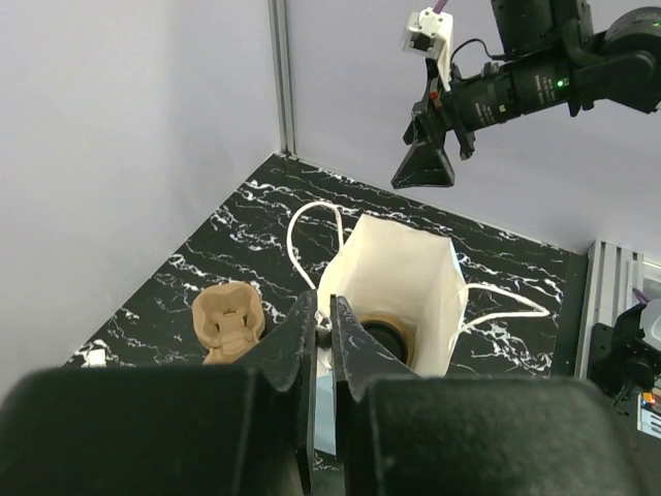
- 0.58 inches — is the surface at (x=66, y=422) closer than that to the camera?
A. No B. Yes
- A. No
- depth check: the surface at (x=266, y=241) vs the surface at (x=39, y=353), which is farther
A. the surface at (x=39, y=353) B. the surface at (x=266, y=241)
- B. the surface at (x=266, y=241)
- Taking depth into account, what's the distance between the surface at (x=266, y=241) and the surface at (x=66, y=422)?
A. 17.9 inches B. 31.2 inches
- B. 31.2 inches
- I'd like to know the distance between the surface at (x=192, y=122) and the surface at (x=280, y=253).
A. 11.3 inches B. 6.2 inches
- A. 11.3 inches
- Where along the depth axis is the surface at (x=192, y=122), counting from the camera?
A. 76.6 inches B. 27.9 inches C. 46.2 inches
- B. 27.9 inches
